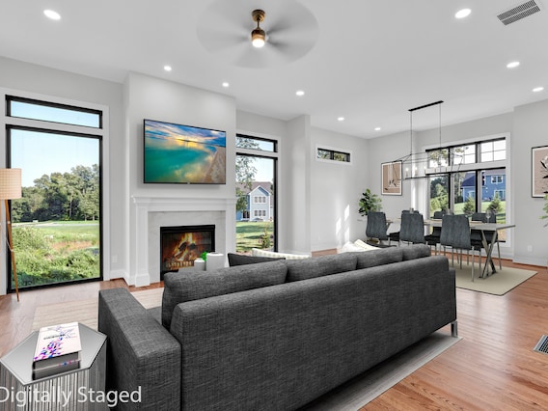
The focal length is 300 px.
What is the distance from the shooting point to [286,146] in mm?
6686

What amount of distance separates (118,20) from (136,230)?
253 centimetres

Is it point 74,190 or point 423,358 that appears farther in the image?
point 74,190

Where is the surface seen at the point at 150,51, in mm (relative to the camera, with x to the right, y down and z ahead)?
(-1517, -1883, 3629)

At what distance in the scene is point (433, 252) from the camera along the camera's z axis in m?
6.97

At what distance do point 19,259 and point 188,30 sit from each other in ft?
12.0

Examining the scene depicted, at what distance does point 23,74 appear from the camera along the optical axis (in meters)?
3.87

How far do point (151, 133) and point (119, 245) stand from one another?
1.78 metres

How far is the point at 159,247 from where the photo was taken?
14.7 ft

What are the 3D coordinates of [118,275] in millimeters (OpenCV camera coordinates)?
(-2378, 1068, 4524)

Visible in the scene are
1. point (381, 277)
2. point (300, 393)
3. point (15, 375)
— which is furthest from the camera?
point (381, 277)

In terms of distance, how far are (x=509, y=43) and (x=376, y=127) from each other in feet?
12.7

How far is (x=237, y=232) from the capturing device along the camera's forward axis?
238 inches

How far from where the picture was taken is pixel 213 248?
16.4ft

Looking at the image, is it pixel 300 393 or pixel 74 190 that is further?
pixel 74 190

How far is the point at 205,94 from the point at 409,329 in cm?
433

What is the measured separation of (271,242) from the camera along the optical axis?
6.57 m

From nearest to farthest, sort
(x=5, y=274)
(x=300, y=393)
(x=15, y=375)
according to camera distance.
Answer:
(x=15, y=375) → (x=300, y=393) → (x=5, y=274)

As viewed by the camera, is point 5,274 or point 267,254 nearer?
point 267,254

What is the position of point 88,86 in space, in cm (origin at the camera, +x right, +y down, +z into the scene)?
(-269, -172, 428)

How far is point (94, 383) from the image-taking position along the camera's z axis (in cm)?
119

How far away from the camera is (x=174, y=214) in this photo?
4595 millimetres

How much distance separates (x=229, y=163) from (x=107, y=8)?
267cm
